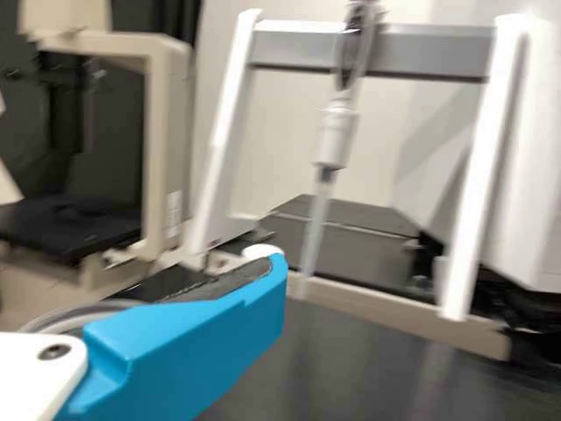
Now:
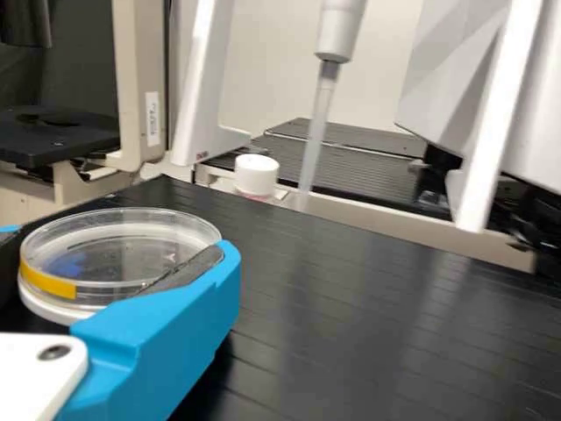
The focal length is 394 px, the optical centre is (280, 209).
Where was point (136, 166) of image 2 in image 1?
[154, 255]
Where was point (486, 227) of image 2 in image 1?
[468, 313]
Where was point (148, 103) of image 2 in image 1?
[171, 202]
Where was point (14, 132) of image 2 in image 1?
[50, 225]
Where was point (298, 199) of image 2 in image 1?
[300, 285]
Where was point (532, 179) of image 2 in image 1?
[507, 273]
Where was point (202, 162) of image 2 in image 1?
[214, 248]
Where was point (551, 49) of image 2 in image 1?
[513, 163]
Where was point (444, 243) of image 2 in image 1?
[436, 327]
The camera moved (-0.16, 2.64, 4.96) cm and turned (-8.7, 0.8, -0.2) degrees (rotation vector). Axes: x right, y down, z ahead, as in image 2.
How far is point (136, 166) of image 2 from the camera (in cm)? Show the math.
Same point in image 1: (154, 255)
Lens distortion: small
Corrected for the turn = (154, 255) rotated by (8.7, -0.8, 0.2) degrees = (149, 195)
Parallax in y = 195 − 166 = 29 px
Pixels from centre = 195 − 209 = -14 px
Depth = (focal length × move down − pixels from centre × move ahead) ÷ parallax = (394 × 2.64 − (-14) × 4.96) ÷ 29 = (1040.16 − (-69.44)) ÷ 29 = 1109.6 ÷ 29 = 38.3 cm
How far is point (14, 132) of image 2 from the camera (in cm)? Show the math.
Same point in image 1: (50, 225)
Lens distortion: small
Corrected for the turn = (50, 225) rotated by (8.7, -0.8, 0.2) degrees = (41, 164)
Parallax in y = 164 − 132 = 32 px
Pixels from centre = 164 − 209 = -45 px
Depth = (focal length × move down − pixels from centre × move ahead) ÷ parallax = (394 × 2.64 − (-45) × 4.96) ÷ 32 = (1040.16 − (-223.2)) ÷ 32 = 1263.36 ÷ 32 = 39.5 cm
